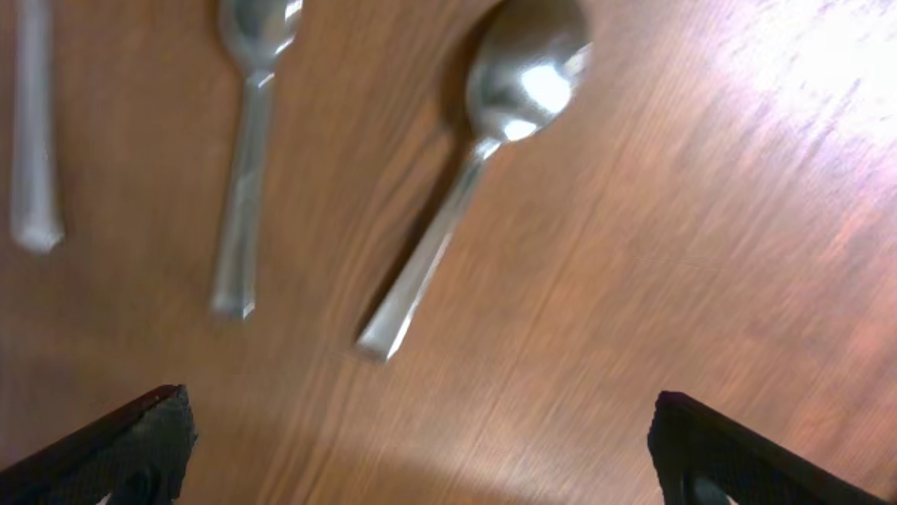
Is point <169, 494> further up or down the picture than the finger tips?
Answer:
In the picture, point <169, 494> appears further down.
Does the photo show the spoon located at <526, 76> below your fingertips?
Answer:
No.
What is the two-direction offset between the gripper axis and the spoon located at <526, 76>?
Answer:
It's 4.3 centimetres right and 4.9 centimetres up.
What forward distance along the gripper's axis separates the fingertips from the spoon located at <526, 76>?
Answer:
13.0 centimetres or so.
